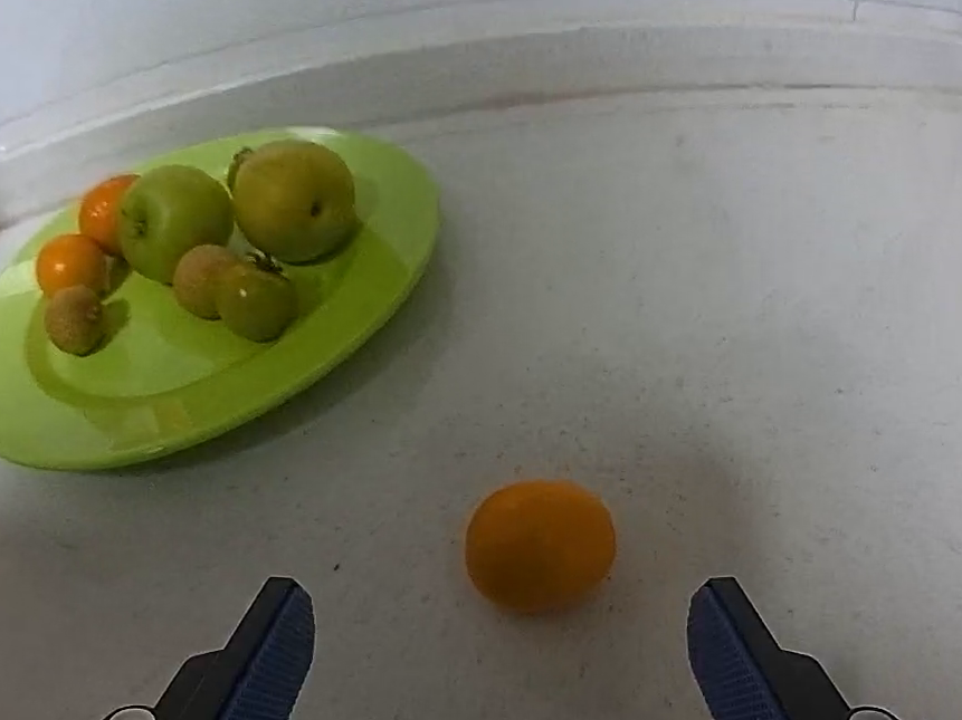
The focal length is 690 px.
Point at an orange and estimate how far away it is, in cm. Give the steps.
Pixel: (536, 537)
Edges: (465, 545), (616, 545)
Size in the image = 616 - 465 = 151 px
True size ~ 3.5 cm
Distance from the camera = focal length * true size / size in the image = 690 * 3.5 / 151 = 16.0 cm
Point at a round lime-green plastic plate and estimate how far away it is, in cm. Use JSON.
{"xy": [170, 381], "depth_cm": 22.8}
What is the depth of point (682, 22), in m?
0.352
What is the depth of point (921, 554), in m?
0.166
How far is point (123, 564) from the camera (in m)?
0.182
